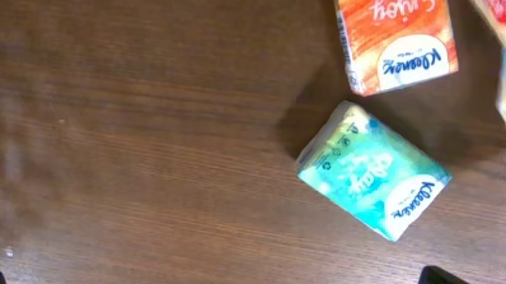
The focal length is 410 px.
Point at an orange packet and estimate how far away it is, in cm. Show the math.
Location: (394, 23)
Endpoints: (339, 22), (446, 3)
Span in the image = √((446 − 339)² + (22 − 3)²) = 109 px
Actual span ≈ 5.4 cm
Depth = focal length × actual span ÷ span in the image = 410 × 5.4 ÷ 109 = 20.3 cm
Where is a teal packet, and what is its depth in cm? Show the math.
Location: (362, 166)
Endpoints: (317, 134), (424, 210)
Span in the image = √((424 − 317)² + (210 − 134)²) = 131 px
Actual span ≈ 7.6 cm
Depth = focal length × actual span ÷ span in the image = 410 × 7.6 ÷ 131 = 23.8 cm
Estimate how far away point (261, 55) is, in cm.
25.3
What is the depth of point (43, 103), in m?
0.270
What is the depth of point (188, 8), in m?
0.249
